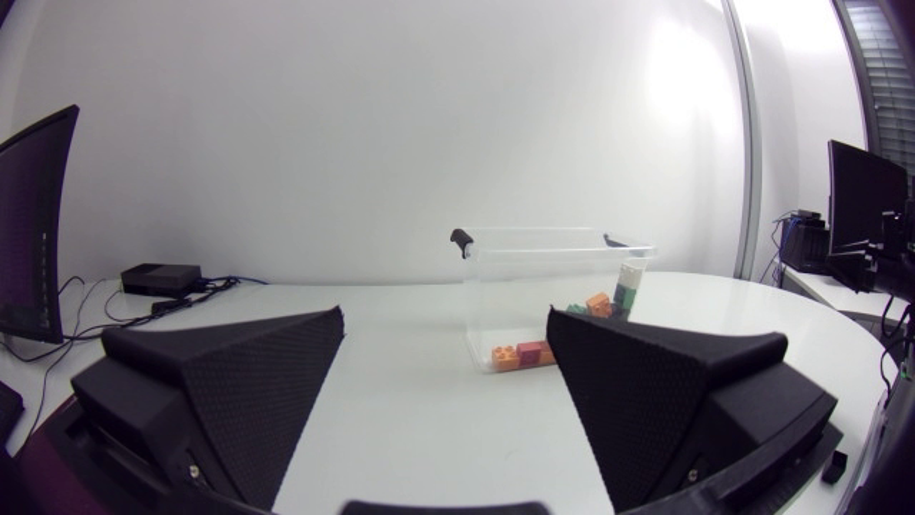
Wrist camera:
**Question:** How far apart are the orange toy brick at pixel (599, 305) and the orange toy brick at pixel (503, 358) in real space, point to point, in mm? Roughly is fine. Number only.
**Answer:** 154

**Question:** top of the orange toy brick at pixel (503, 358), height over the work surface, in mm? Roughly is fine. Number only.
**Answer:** 34

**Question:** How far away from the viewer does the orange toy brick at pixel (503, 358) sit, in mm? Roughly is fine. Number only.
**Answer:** 412

